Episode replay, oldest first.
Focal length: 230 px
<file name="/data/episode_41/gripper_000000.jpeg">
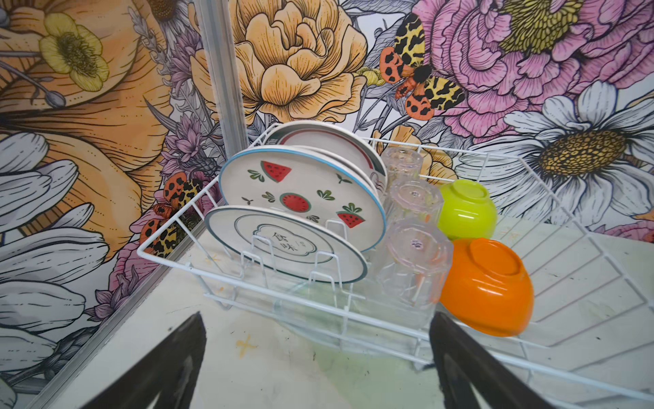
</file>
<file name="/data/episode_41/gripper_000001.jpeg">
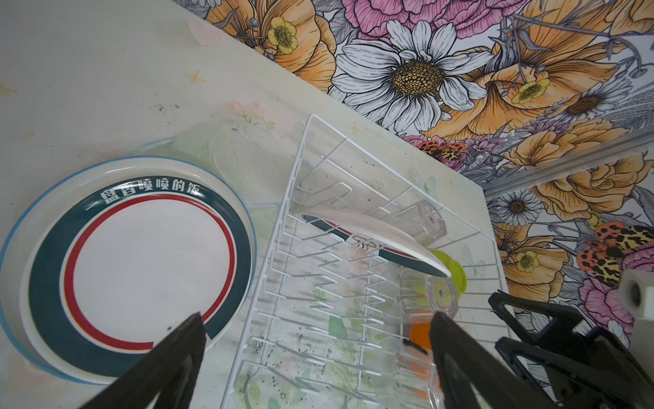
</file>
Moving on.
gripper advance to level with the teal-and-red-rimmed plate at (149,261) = 127 millimetres
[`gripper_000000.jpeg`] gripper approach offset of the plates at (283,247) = 163 millimetres
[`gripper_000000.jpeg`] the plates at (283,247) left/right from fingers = 41 millimetres to the left
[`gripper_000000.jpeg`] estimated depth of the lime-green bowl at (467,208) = 351 millimetres
